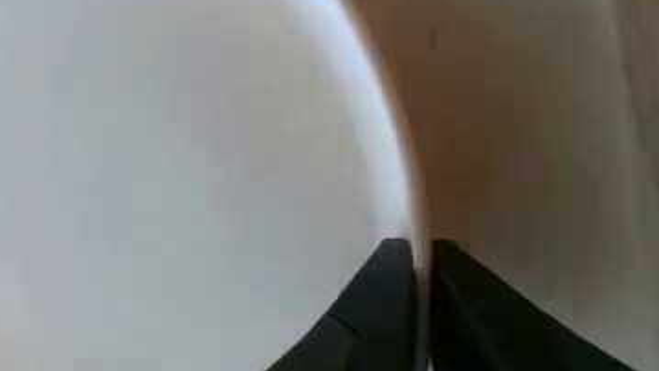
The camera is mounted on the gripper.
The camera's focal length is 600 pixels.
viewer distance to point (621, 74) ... 11cm
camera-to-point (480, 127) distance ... 11cm
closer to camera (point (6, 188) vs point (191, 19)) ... point (191, 19)
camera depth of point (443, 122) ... 12cm
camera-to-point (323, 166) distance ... 12cm
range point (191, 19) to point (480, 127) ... 6cm
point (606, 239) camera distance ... 11cm
